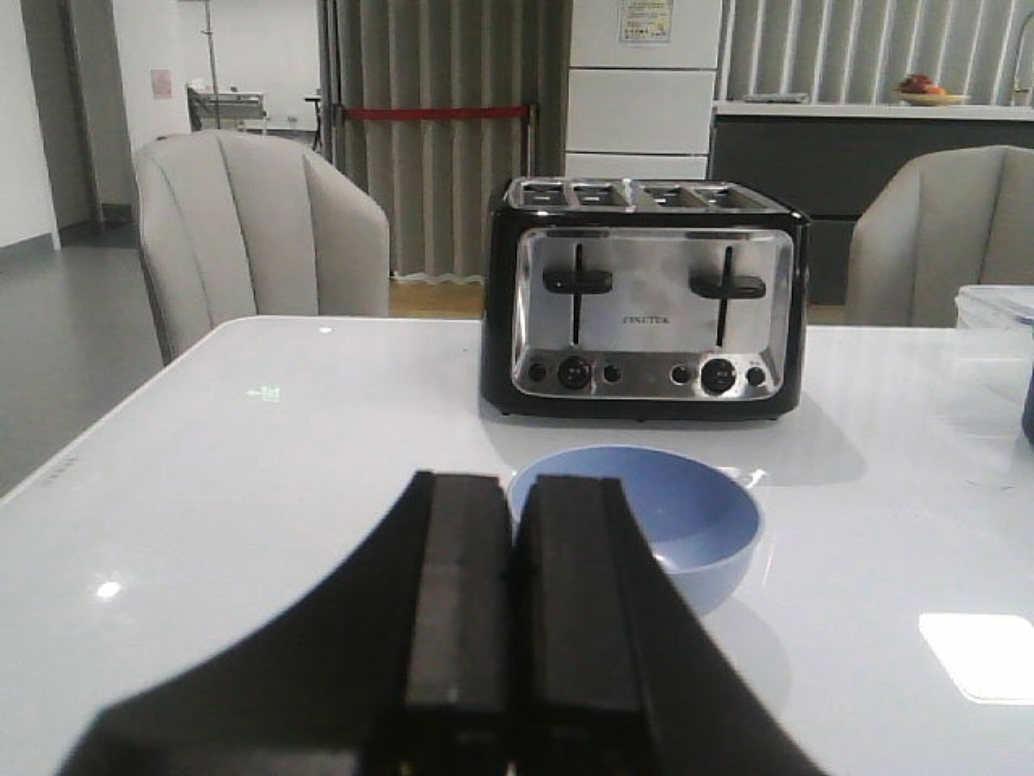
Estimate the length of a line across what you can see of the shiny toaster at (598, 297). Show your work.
True span ≈ 25.0 cm
Opposite edges: (485, 295), (805, 302)
Span in pixels = √((805 - 485)² + (302 - 295)²) = 320 px
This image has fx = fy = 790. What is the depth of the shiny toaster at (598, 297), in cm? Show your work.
Distance = focal length · true span / span in pixels = 790 · 25.0 / 320 = 61.7 cm
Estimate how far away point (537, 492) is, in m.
0.11
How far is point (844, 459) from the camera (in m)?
0.60
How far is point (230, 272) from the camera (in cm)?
155.9
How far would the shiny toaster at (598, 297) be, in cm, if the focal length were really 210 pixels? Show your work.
Distance = focal length · true span / span in pixels = 210 · 25.0 / 320 = 16.4 cm
